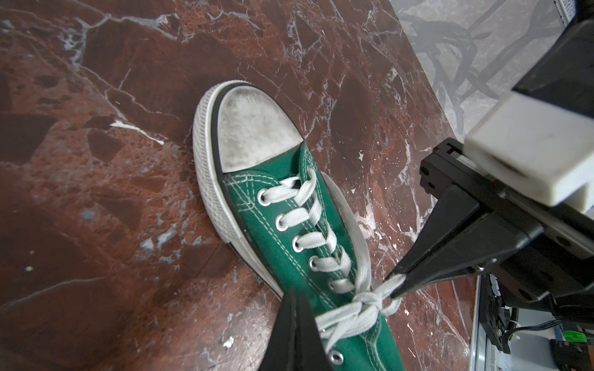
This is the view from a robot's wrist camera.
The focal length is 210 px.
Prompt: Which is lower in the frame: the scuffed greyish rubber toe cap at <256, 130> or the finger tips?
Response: The finger tips are lower in the frame.

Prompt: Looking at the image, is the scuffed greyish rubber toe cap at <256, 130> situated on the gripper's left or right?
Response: That's left.

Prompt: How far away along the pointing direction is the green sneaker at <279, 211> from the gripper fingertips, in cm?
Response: About 4.4cm, forward only.

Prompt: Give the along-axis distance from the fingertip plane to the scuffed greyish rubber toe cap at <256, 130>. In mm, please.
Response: The scuffed greyish rubber toe cap at <256, 130> is 67mm ahead.

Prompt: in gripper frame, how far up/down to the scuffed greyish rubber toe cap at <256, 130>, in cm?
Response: In the tool frame, the vertical correction needed to align with the scuffed greyish rubber toe cap at <256, 130> is 5.8cm up.

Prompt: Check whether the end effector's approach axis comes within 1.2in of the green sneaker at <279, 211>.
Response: yep

